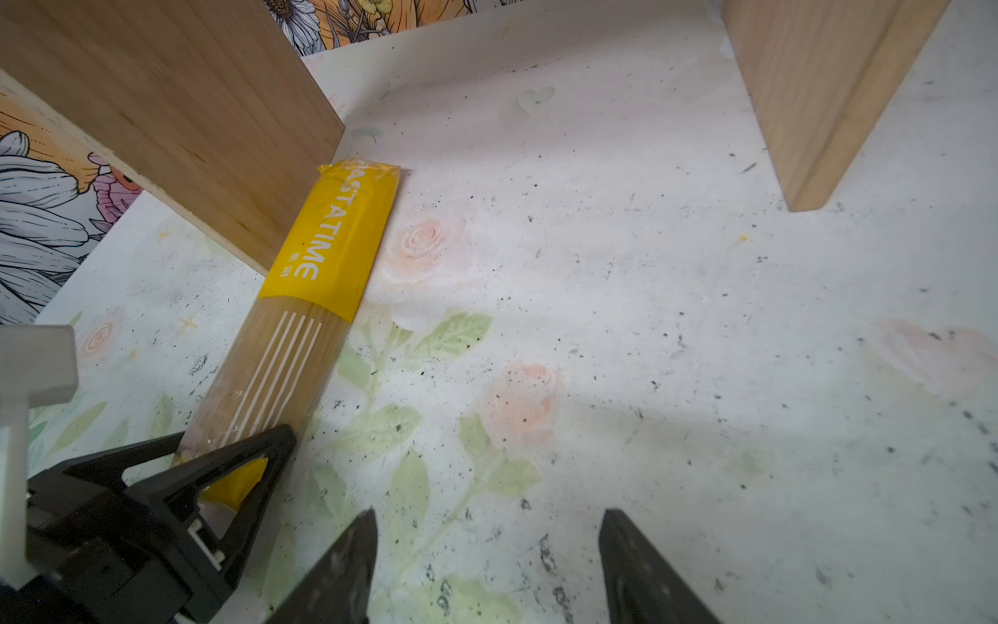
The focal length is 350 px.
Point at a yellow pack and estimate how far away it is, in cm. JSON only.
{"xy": [324, 263], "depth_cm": 24.9}
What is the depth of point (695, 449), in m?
0.16
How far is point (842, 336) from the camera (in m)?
0.16
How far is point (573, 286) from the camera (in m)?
0.21
